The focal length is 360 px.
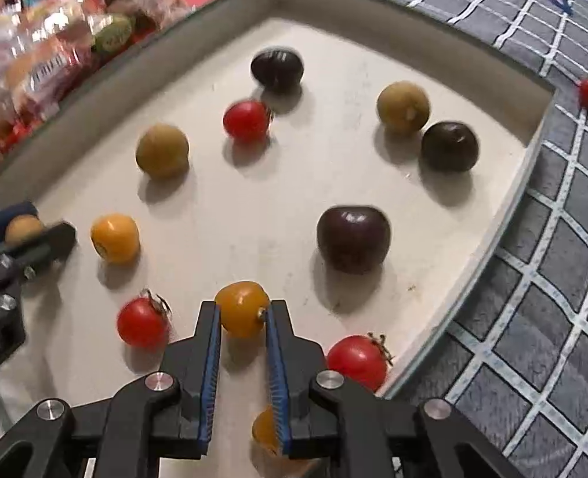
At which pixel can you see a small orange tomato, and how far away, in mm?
[242,307], 118 mm

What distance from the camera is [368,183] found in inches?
6.33

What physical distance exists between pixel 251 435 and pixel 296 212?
0.312ft

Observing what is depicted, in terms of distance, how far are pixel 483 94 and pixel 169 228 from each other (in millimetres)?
189

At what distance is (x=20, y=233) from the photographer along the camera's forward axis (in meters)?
0.135

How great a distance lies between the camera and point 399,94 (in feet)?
0.501

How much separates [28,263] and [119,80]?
0.123 meters

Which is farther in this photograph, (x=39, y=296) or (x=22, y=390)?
(x=39, y=296)

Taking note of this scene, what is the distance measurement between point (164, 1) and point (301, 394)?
2.204 feet

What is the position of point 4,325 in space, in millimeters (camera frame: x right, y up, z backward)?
(-92, -30, -85)

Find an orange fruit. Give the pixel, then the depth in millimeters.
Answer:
(114, 238), 137 millimeters

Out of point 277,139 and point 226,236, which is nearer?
point 226,236

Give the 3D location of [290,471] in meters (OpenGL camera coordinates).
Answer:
(0.002, -0.086, -0.112)

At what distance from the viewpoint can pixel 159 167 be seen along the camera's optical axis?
0.519 ft

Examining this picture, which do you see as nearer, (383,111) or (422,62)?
(383,111)

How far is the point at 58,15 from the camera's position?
16.44 inches

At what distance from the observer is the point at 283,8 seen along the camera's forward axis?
0.227 meters

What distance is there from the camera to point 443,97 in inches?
7.13

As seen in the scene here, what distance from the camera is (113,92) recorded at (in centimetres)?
18.2

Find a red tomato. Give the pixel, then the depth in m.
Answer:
[143,322], 0.123 m
